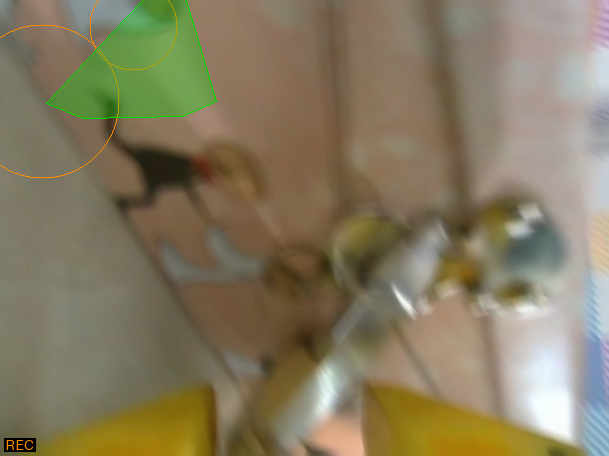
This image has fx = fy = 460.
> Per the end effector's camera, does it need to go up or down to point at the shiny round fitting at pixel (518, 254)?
Up
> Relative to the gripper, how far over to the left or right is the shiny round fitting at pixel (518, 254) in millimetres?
Right by 42 mm
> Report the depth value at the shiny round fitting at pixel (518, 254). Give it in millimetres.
Roughly 83 mm
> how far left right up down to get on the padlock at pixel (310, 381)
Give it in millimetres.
Right by 4 mm; up by 4 mm
